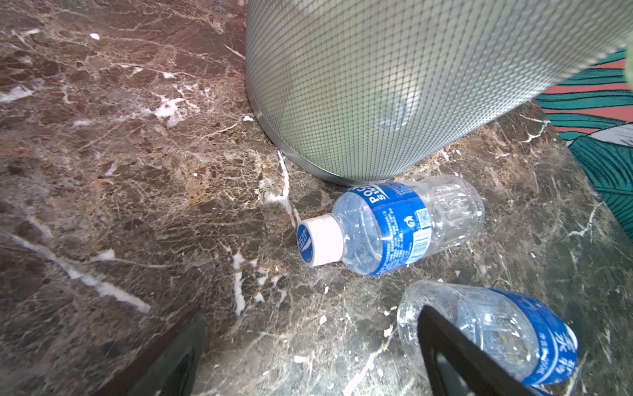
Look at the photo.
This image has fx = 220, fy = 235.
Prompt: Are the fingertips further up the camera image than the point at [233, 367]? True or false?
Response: true

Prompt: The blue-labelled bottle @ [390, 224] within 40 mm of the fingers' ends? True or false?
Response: false

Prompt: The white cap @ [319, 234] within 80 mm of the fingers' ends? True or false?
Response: true

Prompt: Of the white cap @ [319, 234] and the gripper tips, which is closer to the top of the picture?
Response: the white cap @ [319, 234]

